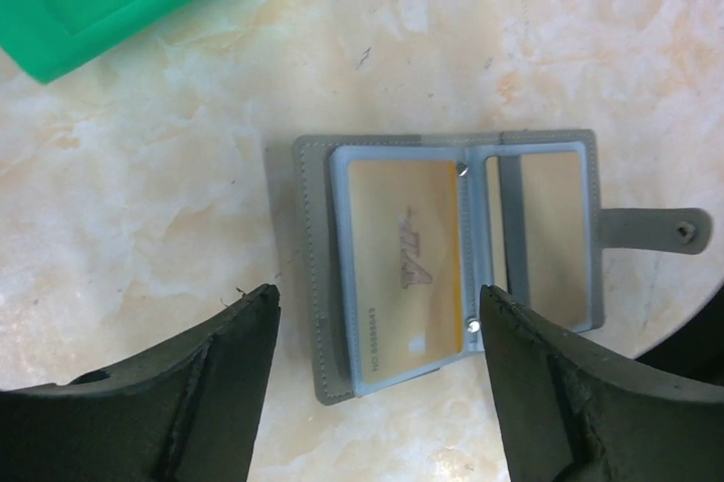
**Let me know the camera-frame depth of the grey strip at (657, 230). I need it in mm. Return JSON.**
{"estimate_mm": 205}

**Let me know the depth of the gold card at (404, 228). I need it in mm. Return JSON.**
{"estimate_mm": 175}

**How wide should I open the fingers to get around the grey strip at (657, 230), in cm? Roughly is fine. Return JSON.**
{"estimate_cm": 2}

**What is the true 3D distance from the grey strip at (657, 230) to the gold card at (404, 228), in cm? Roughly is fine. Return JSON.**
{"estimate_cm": 13}

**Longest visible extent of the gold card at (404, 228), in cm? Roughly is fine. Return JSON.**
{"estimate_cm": 9}

